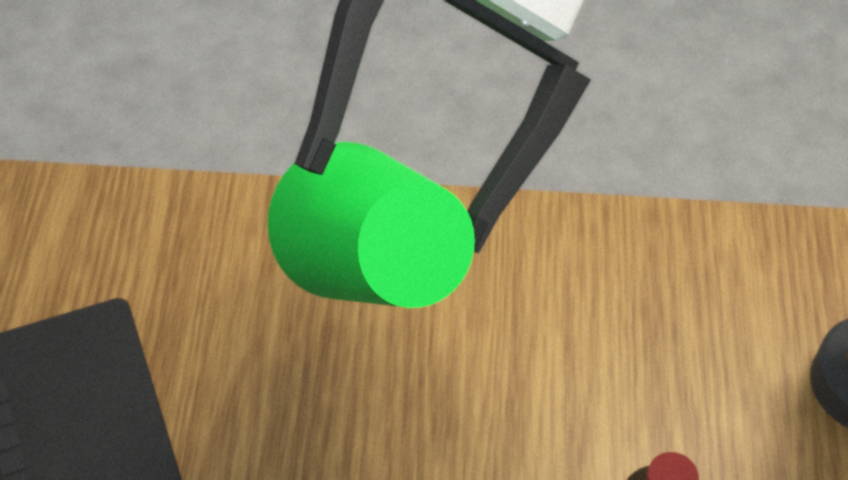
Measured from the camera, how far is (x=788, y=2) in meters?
2.536

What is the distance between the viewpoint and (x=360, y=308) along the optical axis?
3.350ft

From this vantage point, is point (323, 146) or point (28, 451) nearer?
point (323, 146)

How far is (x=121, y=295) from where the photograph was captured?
1025mm

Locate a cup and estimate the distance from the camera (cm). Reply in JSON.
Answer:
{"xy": [369, 231], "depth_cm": 62.0}

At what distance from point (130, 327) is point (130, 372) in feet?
0.126

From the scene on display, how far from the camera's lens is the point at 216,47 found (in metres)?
2.452

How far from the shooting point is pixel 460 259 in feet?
2.102

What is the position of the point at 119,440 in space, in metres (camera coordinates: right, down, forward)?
(-0.213, 0.140, 0.942)

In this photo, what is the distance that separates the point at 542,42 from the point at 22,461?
0.487 m

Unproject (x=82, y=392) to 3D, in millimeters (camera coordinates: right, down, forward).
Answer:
(-245, 109, 964)

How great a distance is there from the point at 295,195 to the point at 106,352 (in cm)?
36.0

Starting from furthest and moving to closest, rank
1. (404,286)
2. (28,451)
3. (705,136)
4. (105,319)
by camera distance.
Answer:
(705,136) → (105,319) → (28,451) → (404,286)

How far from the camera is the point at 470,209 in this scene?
699 mm

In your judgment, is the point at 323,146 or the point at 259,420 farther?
the point at 259,420

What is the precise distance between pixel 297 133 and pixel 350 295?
1.700m

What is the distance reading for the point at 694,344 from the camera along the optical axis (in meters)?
1.007

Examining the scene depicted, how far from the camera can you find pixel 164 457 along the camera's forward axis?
93.5 cm
